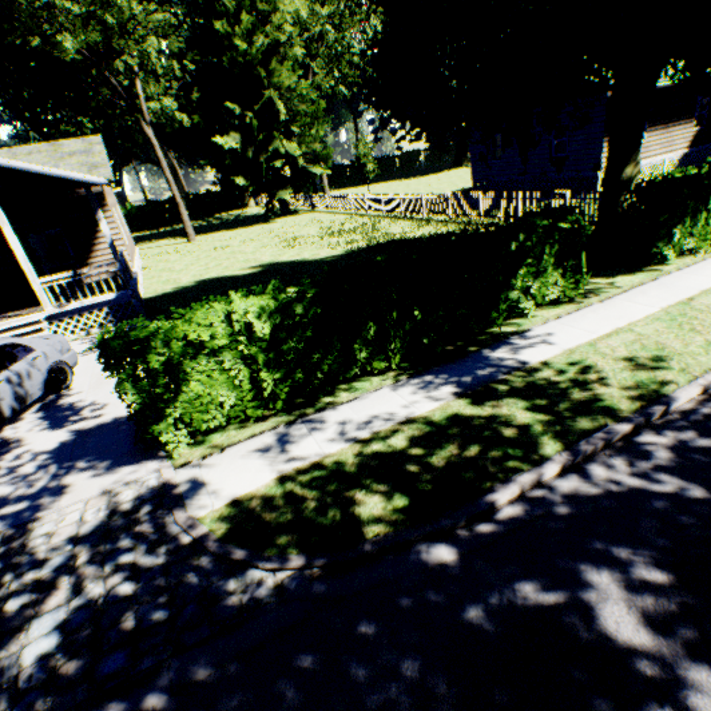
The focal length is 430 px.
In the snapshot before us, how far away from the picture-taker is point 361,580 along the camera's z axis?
427cm

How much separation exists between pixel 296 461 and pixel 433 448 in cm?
199

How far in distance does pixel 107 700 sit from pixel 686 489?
6107 mm

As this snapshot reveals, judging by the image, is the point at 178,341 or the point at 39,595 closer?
the point at 39,595

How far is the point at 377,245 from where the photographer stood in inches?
789

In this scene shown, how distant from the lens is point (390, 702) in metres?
3.24

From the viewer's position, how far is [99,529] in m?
5.68

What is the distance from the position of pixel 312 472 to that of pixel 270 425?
63.6 inches

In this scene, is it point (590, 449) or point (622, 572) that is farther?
point (590, 449)

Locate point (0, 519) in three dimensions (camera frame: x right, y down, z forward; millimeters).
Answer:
(-5254, 2441, 6349)

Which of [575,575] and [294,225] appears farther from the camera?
[294,225]

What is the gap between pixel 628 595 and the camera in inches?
145

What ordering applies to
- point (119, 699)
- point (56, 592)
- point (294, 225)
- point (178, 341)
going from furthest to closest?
point (294, 225) > point (178, 341) > point (56, 592) > point (119, 699)

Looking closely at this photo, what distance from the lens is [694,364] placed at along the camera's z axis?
6.58 metres

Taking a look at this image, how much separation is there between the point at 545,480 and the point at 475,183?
1159 inches

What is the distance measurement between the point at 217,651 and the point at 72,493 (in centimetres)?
415

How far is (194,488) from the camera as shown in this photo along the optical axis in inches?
237

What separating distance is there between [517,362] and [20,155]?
910 inches

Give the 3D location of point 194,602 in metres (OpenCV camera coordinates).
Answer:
(-1.68, 2.58, 4.38)

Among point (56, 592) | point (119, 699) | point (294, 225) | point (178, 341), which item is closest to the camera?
point (119, 699)

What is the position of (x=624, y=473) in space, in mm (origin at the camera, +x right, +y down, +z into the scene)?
(3221, 1421, 4973)

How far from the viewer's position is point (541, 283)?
31.0 ft

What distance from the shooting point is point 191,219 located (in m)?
58.0
